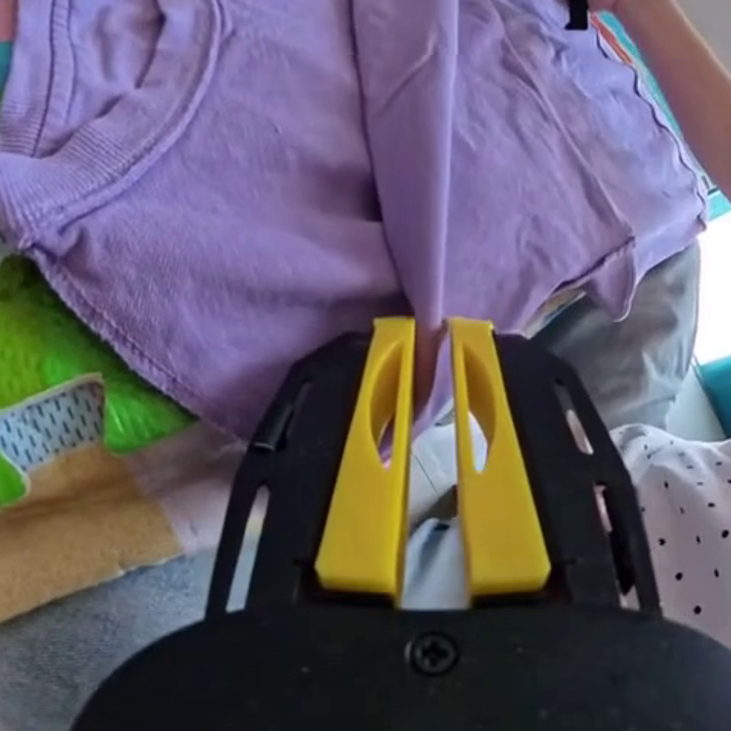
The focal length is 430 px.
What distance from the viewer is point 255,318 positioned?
192 millimetres

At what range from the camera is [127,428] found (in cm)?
17.6

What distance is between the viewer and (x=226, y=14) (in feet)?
0.72

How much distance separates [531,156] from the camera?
12.69 inches

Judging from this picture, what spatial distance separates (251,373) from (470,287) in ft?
0.45

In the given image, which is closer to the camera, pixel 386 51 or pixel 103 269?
pixel 103 269

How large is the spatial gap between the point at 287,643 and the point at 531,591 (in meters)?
0.04

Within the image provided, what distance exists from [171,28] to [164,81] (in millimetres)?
47

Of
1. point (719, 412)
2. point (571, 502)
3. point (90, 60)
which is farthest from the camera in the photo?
point (719, 412)

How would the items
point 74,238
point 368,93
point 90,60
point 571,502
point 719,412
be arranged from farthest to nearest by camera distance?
point 719,412 > point 368,93 > point 90,60 > point 74,238 > point 571,502

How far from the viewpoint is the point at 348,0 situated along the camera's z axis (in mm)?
272

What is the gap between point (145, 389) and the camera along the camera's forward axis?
180 millimetres

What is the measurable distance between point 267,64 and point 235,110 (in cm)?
4.8

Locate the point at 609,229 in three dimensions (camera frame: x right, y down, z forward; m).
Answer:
(0.231, -0.128, 0.352)

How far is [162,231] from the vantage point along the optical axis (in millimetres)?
177

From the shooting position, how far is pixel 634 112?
1.761 ft

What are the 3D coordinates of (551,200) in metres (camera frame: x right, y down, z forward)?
(0.151, -0.135, 0.314)

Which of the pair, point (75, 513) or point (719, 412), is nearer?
point (75, 513)

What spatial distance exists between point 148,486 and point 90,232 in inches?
4.54

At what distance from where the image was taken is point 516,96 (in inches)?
13.75

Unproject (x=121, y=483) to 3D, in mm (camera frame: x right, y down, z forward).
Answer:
(-116, 56, 186)

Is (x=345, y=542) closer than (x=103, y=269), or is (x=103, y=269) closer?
(x=345, y=542)

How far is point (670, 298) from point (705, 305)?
6.897 ft
